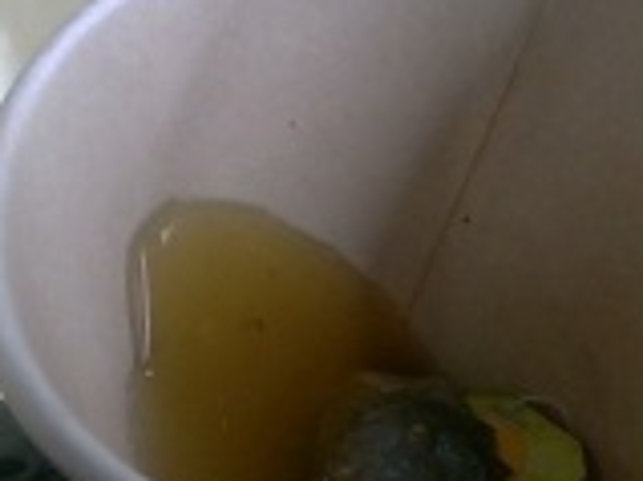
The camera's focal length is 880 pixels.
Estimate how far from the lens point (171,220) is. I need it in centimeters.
9.3 centimeters.

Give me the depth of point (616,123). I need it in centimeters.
It's roughly 9.3 centimeters from the lens.

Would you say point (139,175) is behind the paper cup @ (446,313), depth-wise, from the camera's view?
No

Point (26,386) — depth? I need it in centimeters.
Roughly 5.5 centimeters from the viewpoint.

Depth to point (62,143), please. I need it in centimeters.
Estimated at 7.6 centimeters.

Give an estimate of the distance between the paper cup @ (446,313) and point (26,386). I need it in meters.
Roughly 0.085 meters in a straight line.

